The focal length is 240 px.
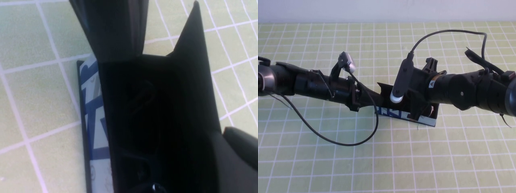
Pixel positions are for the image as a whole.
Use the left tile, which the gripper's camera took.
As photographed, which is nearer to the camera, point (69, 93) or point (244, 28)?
point (69, 93)

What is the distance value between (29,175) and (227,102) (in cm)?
23.3

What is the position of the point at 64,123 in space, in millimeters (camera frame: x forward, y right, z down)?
(177, -46, 16)

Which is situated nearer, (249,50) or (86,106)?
(86,106)

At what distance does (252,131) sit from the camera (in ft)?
0.999

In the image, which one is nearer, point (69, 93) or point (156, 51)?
point (69, 93)

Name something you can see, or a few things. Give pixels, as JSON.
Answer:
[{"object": "black plastic-framed glasses", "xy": [139, 99]}]

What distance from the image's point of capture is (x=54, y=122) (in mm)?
173

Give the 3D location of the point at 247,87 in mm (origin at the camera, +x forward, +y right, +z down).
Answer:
(329, 160, -19)

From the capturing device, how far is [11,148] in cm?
15.4

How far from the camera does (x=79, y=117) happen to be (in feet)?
0.605

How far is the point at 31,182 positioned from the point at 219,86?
0.764 ft

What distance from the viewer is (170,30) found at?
0.283 m

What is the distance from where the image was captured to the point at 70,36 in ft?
0.644

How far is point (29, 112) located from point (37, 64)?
0.117ft

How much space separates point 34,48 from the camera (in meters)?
0.178

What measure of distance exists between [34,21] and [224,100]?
0.223m

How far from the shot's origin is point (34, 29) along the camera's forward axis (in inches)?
7.18
